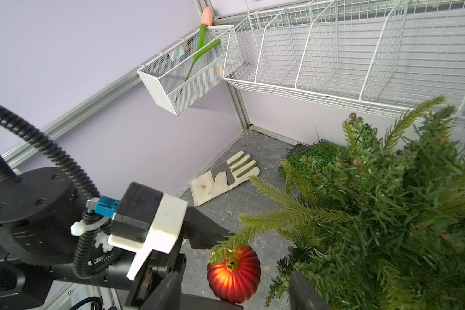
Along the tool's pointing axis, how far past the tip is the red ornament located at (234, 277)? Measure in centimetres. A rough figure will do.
6 cm
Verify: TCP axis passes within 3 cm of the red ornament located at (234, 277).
no
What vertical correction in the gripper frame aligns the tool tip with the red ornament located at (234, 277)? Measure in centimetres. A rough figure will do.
down: 7 cm
